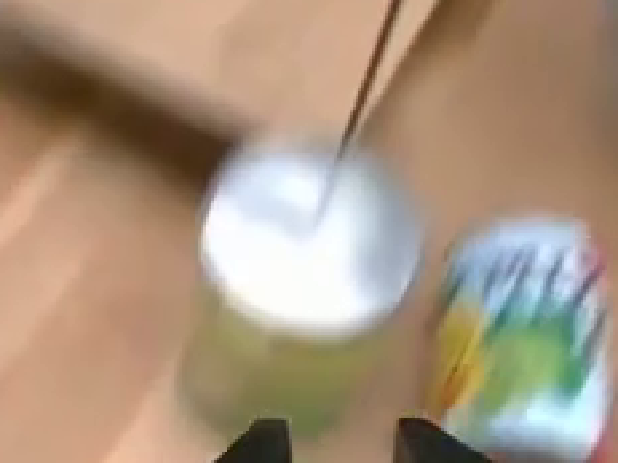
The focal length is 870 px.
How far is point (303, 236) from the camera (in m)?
0.258
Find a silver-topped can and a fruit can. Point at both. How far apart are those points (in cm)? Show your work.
Silver-topped can: pixel (311, 223), depth: about 26.0 cm
Fruit can: pixel (520, 400), depth: about 28.2 cm
Gap in the image plane: about 8.9 cm
Depth gap = 28.2 - 26.0 = 2.2 cm
Straight-line distance = sqrt(gap in the image plane^2 + depth gap^2) = sqrt(8.9^2 + 2.2^2) = 9.2 cm
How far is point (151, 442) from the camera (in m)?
0.318
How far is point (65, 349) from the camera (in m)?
0.331
